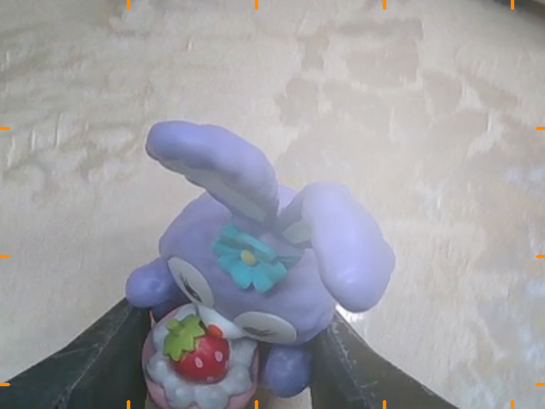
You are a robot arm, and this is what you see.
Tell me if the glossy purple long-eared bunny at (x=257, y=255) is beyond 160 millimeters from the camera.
no

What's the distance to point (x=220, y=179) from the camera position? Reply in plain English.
Around 88 millimeters.

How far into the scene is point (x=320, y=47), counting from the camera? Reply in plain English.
Close to 210 millimeters.

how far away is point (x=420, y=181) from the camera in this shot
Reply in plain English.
194 millimeters.

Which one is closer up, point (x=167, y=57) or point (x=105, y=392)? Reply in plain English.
point (x=105, y=392)

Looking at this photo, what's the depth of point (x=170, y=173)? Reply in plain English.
The depth is 180 millimeters.

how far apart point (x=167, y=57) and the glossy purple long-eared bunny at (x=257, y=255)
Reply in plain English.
About 113 millimeters apart.

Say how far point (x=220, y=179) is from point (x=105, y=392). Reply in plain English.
About 44 millimeters apart.

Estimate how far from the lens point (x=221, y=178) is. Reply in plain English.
Close to 88 millimeters.

